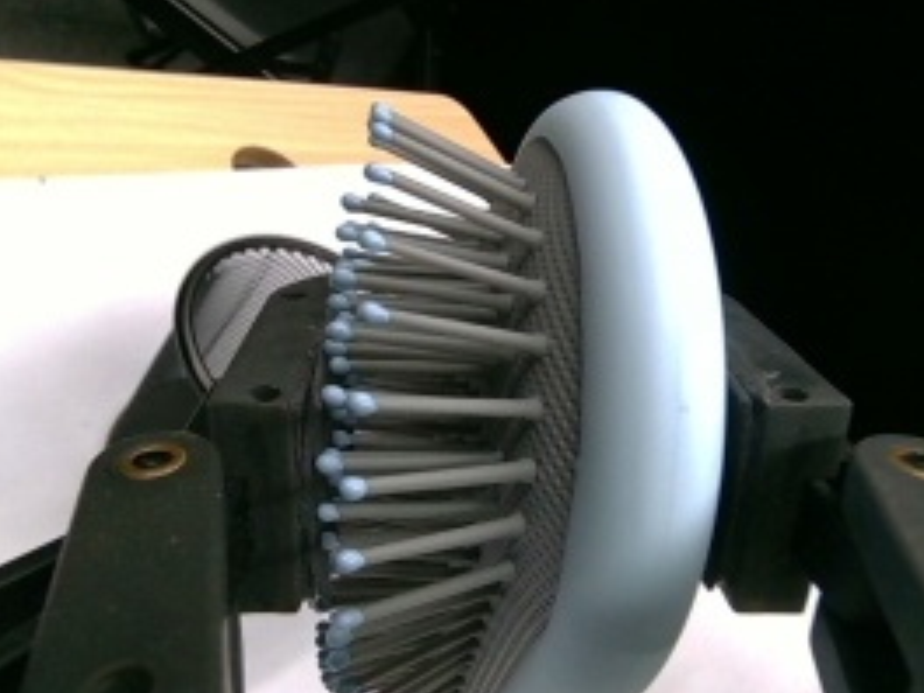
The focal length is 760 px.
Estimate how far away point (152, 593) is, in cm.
5.8
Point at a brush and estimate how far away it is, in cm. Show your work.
Pixel: (523, 397)
Edge pixels: (330, 425), (722, 425)
Size in pixels = 722 - 330 = 392 px
Actual size ≈ 4.4 cm
Depth = focal length * actual size / size in pixels = 760 * 4.4 / 392 = 8.5 cm
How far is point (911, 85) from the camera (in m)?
0.984
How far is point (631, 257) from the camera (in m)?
0.080
